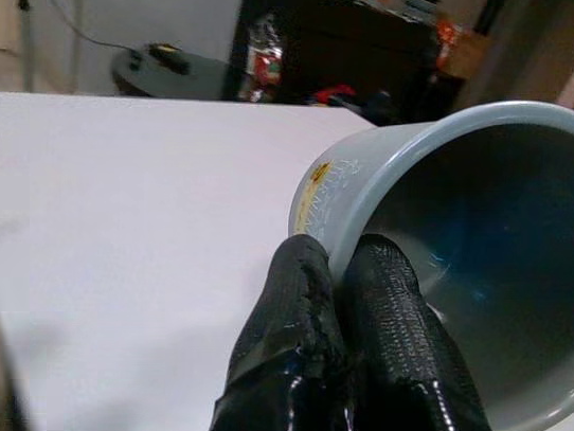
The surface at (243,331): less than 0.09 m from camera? yes
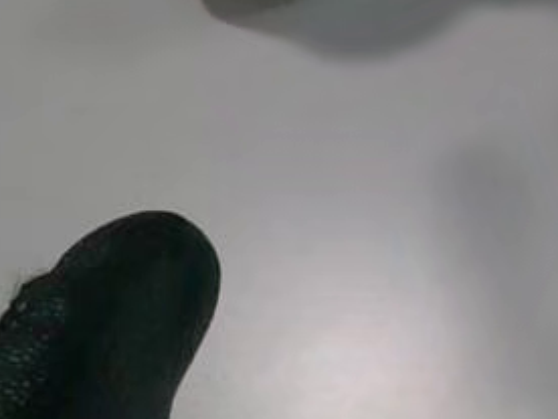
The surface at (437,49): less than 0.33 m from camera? yes
